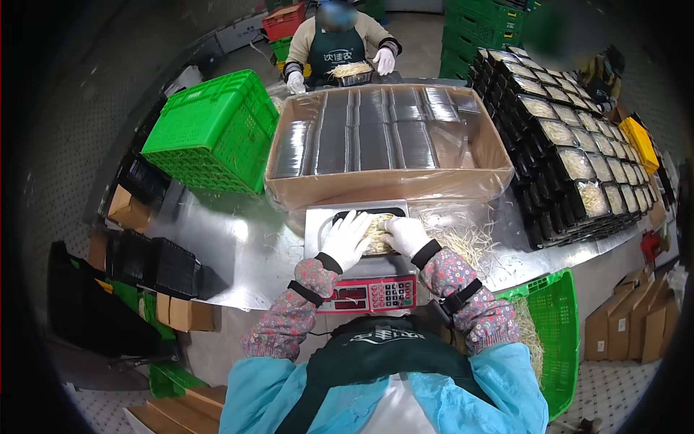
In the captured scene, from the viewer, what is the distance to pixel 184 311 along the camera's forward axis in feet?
3.355

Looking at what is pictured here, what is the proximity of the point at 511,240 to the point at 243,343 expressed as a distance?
0.824m

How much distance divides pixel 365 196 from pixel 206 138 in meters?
0.503

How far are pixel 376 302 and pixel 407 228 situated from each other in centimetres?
24.7

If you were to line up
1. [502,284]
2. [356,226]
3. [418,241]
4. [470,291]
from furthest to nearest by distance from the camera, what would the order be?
[502,284] → [356,226] → [418,241] → [470,291]

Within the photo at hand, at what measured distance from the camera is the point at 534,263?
0.591m

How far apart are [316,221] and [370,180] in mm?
190

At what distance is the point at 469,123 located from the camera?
0.753 metres

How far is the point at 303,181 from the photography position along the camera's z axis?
58.8 centimetres

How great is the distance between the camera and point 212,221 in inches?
30.51

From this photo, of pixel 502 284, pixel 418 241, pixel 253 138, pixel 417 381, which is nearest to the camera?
pixel 417 381

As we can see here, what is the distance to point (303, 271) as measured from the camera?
420 mm

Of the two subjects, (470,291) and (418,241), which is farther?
(418,241)

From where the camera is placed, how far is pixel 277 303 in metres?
0.399

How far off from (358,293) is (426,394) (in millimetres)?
392

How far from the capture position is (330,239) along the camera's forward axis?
50.4 centimetres

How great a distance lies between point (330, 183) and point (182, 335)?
5.916 ft

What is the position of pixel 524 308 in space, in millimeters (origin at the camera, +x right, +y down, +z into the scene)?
(741, 412, 701)

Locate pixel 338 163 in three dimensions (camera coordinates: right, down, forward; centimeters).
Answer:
(-4.8, -14.0, 60.0)

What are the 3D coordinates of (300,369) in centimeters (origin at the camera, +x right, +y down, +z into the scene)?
(-8.8, 24.8, 28.6)

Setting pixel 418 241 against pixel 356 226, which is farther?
pixel 356 226

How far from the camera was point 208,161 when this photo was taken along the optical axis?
0.583 m

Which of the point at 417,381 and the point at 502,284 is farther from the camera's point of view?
the point at 502,284
